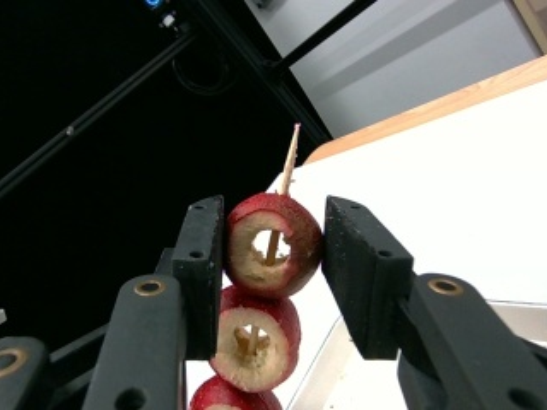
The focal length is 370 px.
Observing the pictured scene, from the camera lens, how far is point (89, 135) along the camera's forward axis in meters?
1.190

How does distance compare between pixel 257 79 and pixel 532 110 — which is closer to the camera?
pixel 532 110

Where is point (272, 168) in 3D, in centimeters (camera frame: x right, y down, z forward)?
(-0.7, -15.9, 161.6)

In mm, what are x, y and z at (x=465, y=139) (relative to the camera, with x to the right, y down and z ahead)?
(170, -59, 344)

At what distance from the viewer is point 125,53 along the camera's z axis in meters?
1.300

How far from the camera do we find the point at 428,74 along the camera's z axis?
58.65 inches

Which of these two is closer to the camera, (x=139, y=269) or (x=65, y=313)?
(x=65, y=313)

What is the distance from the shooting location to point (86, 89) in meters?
1.203

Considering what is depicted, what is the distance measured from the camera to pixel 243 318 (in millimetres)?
91

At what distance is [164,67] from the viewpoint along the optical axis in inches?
54.13

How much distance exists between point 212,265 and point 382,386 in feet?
0.575

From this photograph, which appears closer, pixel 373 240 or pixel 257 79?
pixel 373 240

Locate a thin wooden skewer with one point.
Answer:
[291, 158]

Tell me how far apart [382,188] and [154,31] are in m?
1.310

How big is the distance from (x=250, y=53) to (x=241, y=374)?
59.36 inches

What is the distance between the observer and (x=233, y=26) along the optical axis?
1.416m

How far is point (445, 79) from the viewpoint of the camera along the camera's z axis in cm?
146.8

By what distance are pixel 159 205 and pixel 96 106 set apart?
1.305ft
